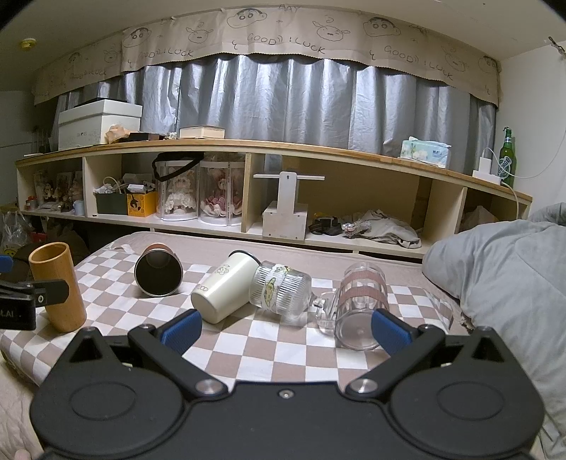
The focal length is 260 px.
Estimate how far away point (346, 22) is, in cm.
78.7
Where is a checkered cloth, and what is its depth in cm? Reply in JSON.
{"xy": [248, 345], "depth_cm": 33.3}
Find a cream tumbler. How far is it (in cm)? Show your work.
Position in the image: (225, 291)
Edges: (214, 271), (244, 304)
Apparent size = sqrt((244 - 214)^2 + (304 - 271)^2) = 45 px
Actual size ≈ 6.6 cm
Depth = focal length * actual size / apparent size = 260 * 6.6 / 45 = 38.1 cm
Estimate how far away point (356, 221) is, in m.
0.88
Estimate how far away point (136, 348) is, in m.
0.07
